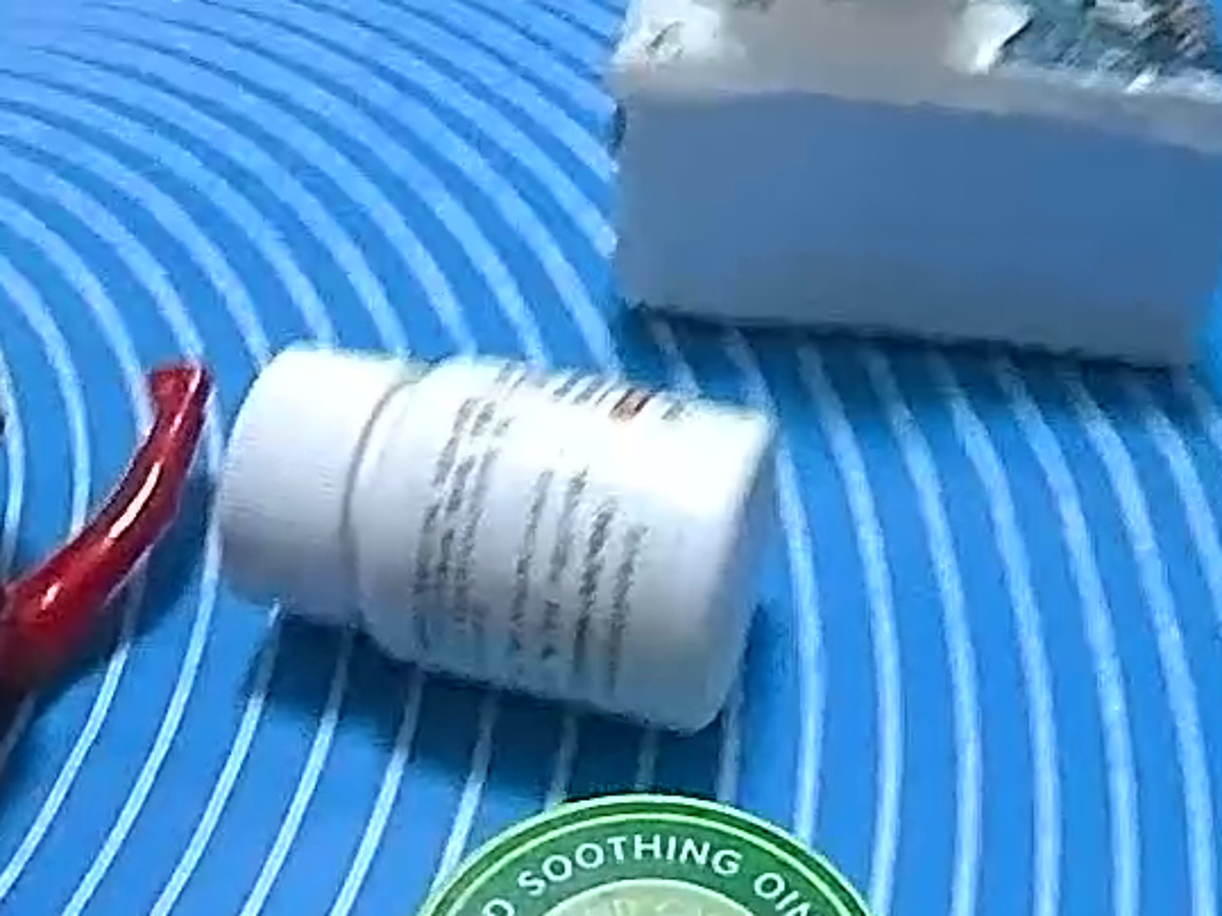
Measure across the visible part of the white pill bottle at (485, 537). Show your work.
True size ~ 3.6 cm
Endpoints: (451, 675), (528, 367)
Size in the image = sqrt((528 - 451)**2 + (675 - 367)**2) = 317 px
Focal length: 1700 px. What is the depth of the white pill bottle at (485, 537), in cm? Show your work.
Depth = focal length * true size / size in the image = 1700 * 3.6 / 317 = 19.3 cm
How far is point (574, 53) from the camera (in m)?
0.310
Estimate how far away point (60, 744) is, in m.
0.203
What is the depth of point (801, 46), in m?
0.221
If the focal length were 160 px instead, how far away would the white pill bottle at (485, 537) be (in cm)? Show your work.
Depth = focal length * true size / size in the image = 160 * 3.6 / 317 = 1.8 cm
